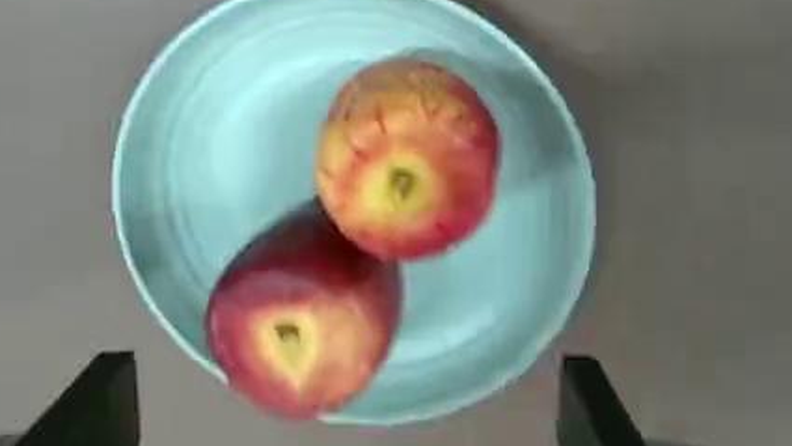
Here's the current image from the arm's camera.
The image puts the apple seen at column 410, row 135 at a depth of 24.4 centimeters.
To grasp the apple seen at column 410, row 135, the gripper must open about 6.3 centimeters.
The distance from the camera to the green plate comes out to 30.9 centimeters.
